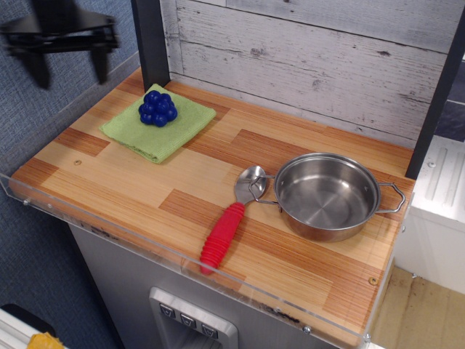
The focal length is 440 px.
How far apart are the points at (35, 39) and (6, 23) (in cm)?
2.6
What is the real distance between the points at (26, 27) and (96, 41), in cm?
6.0
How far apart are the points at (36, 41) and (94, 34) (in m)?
0.054
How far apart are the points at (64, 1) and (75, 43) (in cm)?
4.8
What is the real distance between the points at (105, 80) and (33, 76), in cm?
6.6
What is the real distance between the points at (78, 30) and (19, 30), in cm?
5.1
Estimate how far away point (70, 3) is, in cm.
39.8
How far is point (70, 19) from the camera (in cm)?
39.0
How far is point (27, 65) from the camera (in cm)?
41.0
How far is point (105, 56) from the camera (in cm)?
41.7
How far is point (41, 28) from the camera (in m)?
0.385
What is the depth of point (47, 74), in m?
0.445
